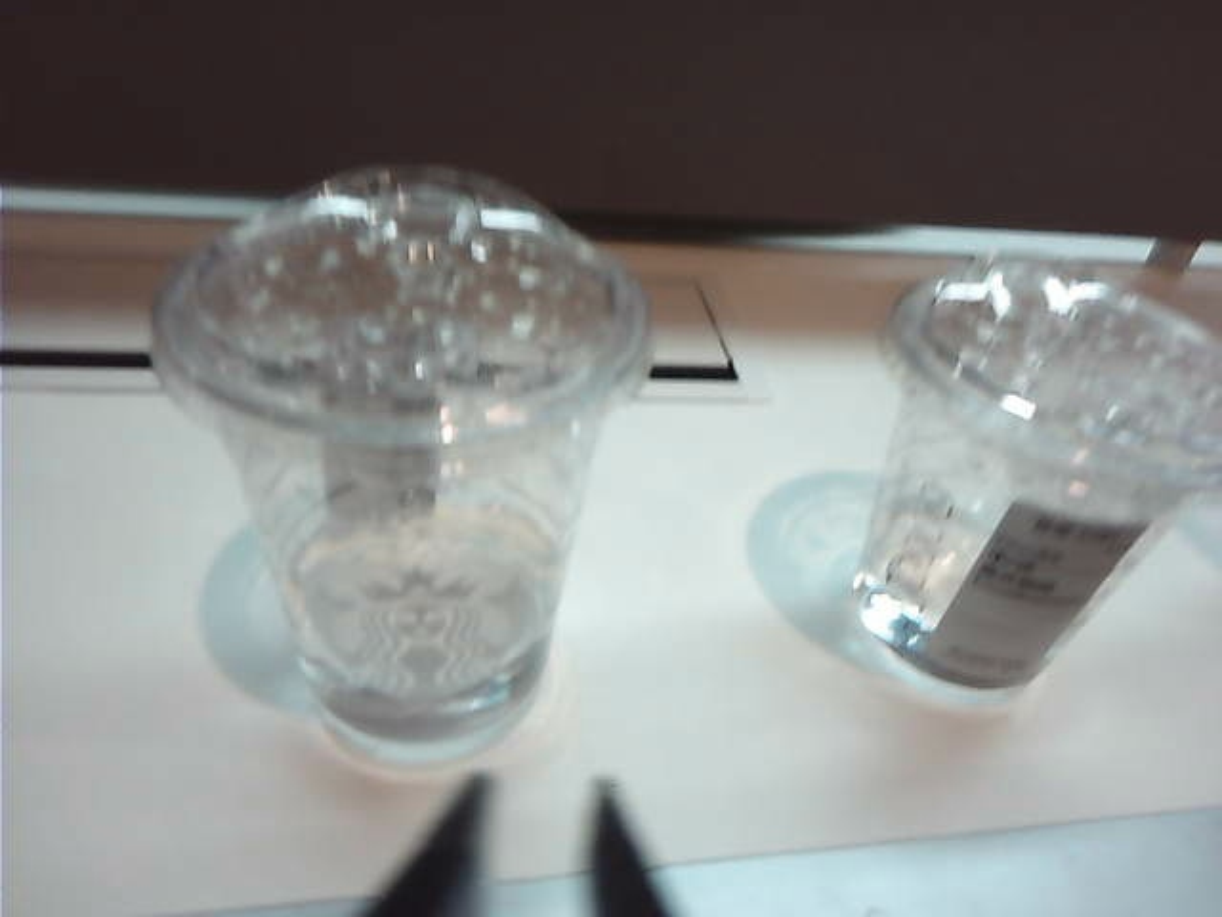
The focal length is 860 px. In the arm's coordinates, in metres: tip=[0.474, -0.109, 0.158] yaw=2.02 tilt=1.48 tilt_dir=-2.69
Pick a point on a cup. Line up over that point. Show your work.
Cup: pixel (411, 461)
Spot straight below the gripper: below the picture
Gap right in the picture ≈ -0.029 m
Gap up in the picture ≈ 0.068 m
Picture right, in the arm's axes = (cos(yaw), sin(yaw)) = (cos(2.02), sin(2.02)) = (-0.434, 0.901)
Picture up, in the arm's axes = (-sin(yaw), cos(yaw)) = (-0.901, -0.434)
Move = gap right · picture right + gap up · picture up = -0.029 · (-0.434, 0.901) + 0.068 · (-0.901, -0.434) = (-0.049, -0.056) m
Target = tip + move = (0.474, -0.109) + (-0.049, -0.056) = (0.425, -0.165) m
Length of the move = √((-0.049)² + (-0.056)²) = 0.074 m
Lined up before the move (within 0.02 m)? 0.074 ≥ 0.02, so no
